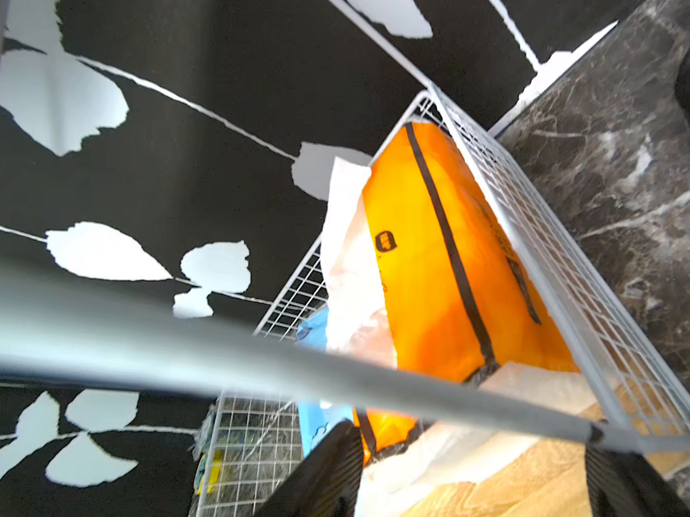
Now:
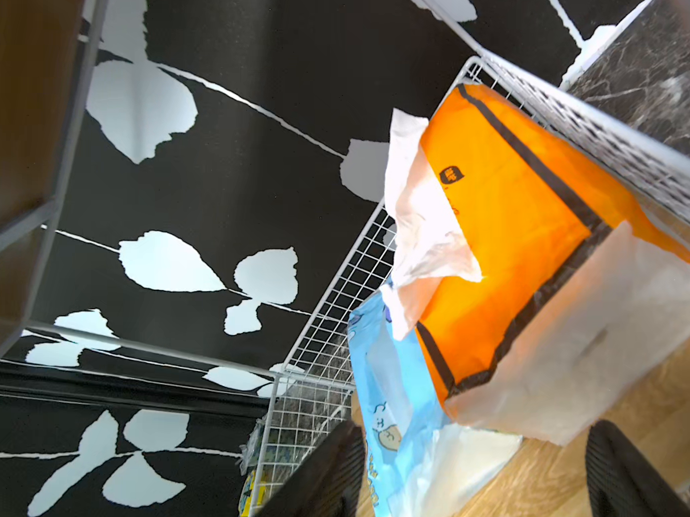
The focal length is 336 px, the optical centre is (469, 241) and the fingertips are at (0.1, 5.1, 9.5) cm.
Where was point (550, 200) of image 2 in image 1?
[461, 312]
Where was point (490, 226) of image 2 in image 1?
[411, 316]
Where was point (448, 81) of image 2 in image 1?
[399, 109]
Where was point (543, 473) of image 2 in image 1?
[460, 502]
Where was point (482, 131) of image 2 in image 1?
[419, 197]
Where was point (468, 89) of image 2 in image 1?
[415, 130]
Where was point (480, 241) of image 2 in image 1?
[401, 329]
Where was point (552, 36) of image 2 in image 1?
[509, 58]
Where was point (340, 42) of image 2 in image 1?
[286, 50]
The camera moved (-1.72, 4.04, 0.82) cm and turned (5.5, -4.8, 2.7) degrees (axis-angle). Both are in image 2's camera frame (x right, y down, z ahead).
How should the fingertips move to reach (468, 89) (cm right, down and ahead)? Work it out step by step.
Same point in image 1: (415, 130)
Lens distortion: small
Corrected for the turn = (415, 130) rotated by (-5.5, 4.8, -2.7) degrees = (440, 168)
Shift in y = 168 − 89 = 79 px
Pixels from centre = 168 − 241 = -73 px
Depth = (focal length × move down − pixels from centre × move ahead) ÷ shift = (336 × 4.04 − (-73) × 0.82) ÷ 79 = (1357.44 − (-59.86)) ÷ 79 = 1417.3 ÷ 79 = 17.9 cm
Right of the camera ≈ -0.1 cm
Down from the camera ≈ -7.6 cm
From the fingertips = (right, down, depth) − fingertips = (-0.1, -7.6, 17.9) − (0.1, 5.1, 9.5) = (-0.2, -12.7, 8.4) cm
Is that point where the fingertips would close? no
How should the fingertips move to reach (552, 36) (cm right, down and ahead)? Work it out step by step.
Same point in image 1: (509, 58)
Lens distortion: small
Corrected for the turn = (509, 58) rotated by (-5.5, 4.8, -2.7) degrees = (528, 94)
Shift in y = 94 − 36 = 58 px
Pixels from centre = 94 − 241 = -147 px
Depth = (focal length × move down − pixels from centre × move ahead) ÷ shift = (336 × 4.04 − (-147) × 0.82) ÷ 58 = (1357.44 − (-120.54)) ÷ 58 = 1477.98 ÷ 58 = 25.5 cm
Right of the camera ≈ 6.3 cm
Down from the camera ≈ -14.5 cm
From the fingertips = (right, down, depth) − fingertips = (6.3, -14.5, 25.5) − (0.1, 5.1, 9.5) = (6.2, -19.6, 16.0) cm
Is that point where the fingertips would close? no
